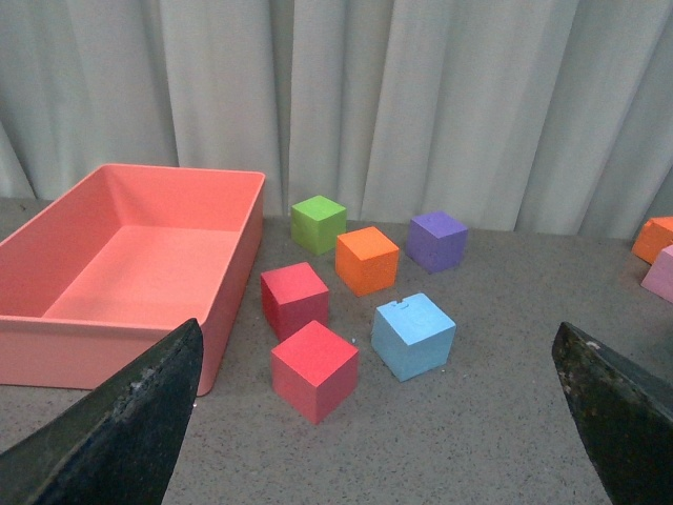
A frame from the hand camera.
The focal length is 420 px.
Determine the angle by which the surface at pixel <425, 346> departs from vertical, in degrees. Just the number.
1
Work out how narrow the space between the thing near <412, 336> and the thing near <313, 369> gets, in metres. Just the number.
0.046
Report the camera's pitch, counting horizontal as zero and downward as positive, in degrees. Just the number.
33
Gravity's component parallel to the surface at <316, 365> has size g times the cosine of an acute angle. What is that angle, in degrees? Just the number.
88
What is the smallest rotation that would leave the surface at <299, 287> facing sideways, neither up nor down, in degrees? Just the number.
90
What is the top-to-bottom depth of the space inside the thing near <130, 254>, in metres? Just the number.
0.099
